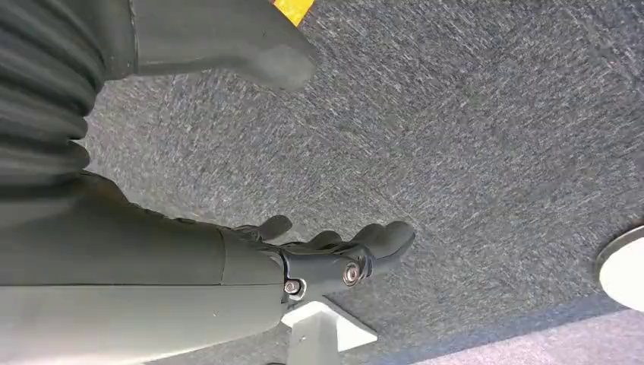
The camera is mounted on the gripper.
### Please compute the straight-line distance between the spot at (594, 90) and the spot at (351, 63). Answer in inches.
Straight line: 17.6 inches.

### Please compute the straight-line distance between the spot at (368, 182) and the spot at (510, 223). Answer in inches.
Straight line: 14.3 inches.

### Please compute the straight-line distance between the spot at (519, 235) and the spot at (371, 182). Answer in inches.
Straight line: 15.5 inches.

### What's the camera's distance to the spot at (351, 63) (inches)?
It's about 26.0 inches away.

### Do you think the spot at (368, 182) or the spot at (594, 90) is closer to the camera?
I'd say the spot at (594, 90).

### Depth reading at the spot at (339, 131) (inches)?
Roughly 29.8 inches.

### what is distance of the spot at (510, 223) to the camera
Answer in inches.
31.6 inches or so.

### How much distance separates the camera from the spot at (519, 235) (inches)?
Estimated at 32.2 inches.

